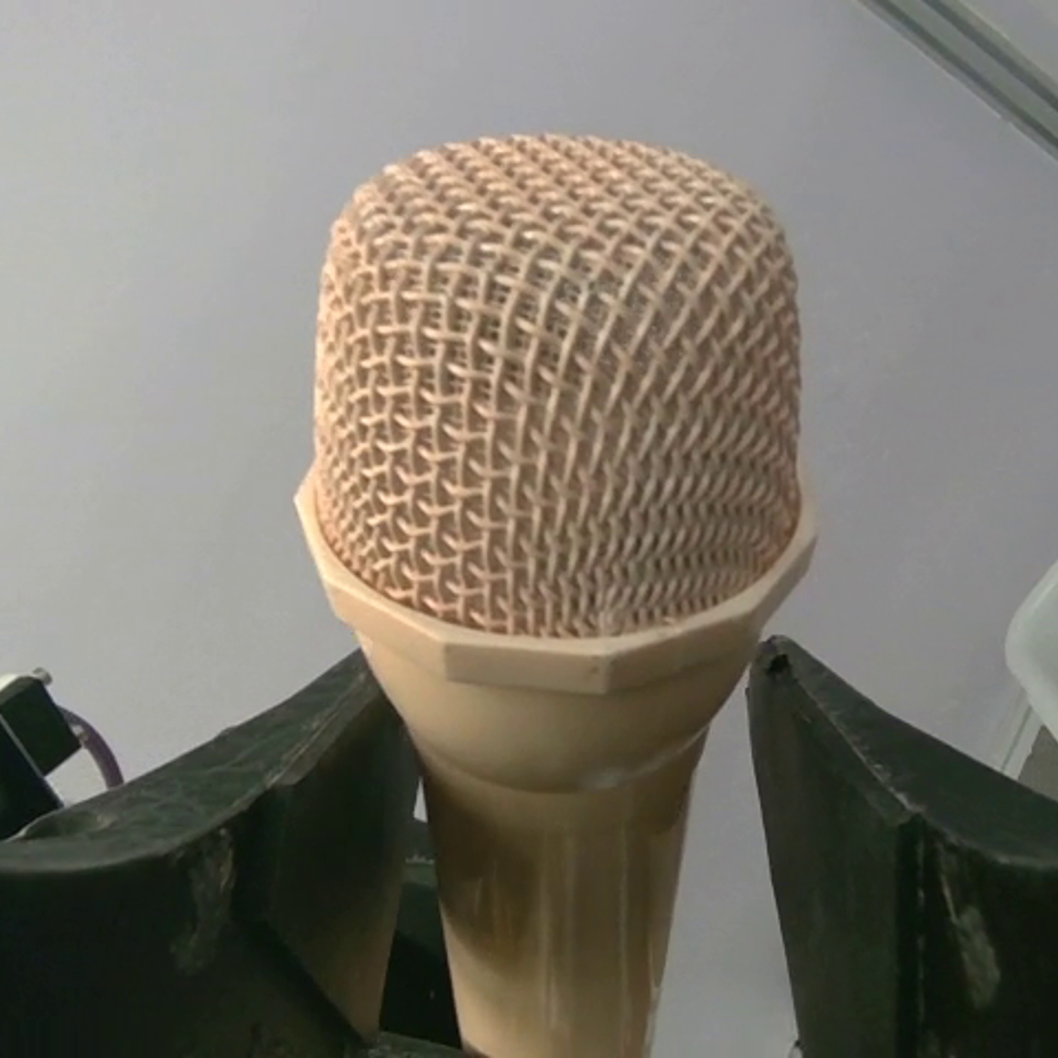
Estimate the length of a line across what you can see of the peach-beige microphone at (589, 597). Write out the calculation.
True size: about 3.9 cm
Edge pixels: (329, 597), (785, 597)
Size in the image = 785 - 329 = 456 px
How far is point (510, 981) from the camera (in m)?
0.123
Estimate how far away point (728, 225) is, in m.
0.071
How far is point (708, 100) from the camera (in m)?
0.683
